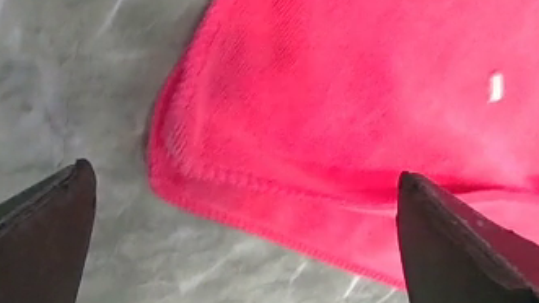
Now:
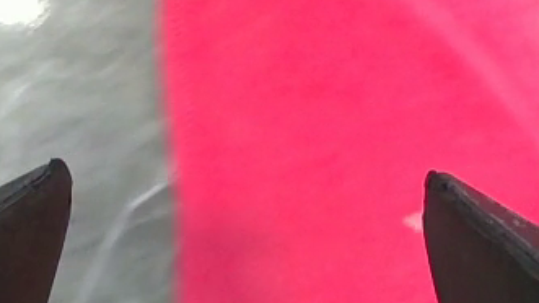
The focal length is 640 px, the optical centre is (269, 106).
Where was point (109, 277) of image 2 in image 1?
[15, 32]
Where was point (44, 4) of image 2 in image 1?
out of view
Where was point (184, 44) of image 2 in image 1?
out of view
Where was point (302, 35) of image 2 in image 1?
out of view
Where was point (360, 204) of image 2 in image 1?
out of view
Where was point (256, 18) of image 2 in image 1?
out of view
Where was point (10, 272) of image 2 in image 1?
on the gripper
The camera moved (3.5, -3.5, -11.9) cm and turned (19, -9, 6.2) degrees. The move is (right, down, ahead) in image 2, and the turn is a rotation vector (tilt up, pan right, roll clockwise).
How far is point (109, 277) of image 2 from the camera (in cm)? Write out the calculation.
Same point in image 1: (15, 32)
Lens distortion: small
Without the rotation = (15, 32) rotated by (-19, 9, -6.2) degrees = (127, 267)
Shift in x = 127 - 109 = 18 px
Pixels from centre = 127 - 269 = -142 px
Depth = (focal length * move right - pixels from centre * move ahead) / shift = (640 * 3.5 - (-142) * (-11.9)) / 18 = (2240 - 1689.8) / 18 = 550.2 / 18 = 30.6 cm
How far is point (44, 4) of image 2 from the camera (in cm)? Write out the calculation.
Same point in image 1: out of view, so can't triangulate
Depth ~ 28.9 cm
